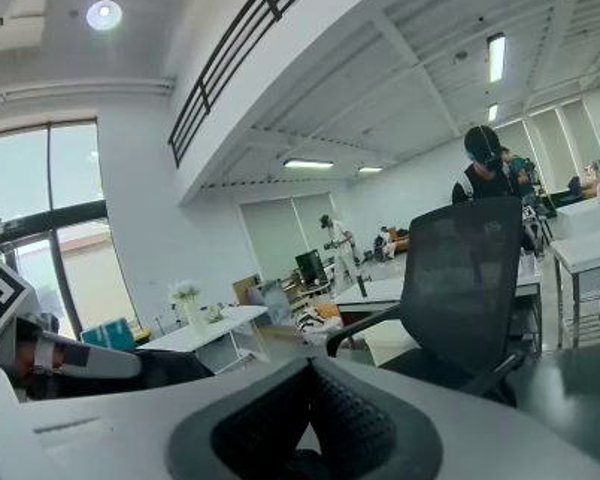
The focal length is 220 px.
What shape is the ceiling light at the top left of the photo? Round
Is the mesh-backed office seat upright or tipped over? Upright
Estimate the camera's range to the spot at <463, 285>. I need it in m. 0.53 m
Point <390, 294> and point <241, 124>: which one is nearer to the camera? point <390, 294>
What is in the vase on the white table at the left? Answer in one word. Flowers
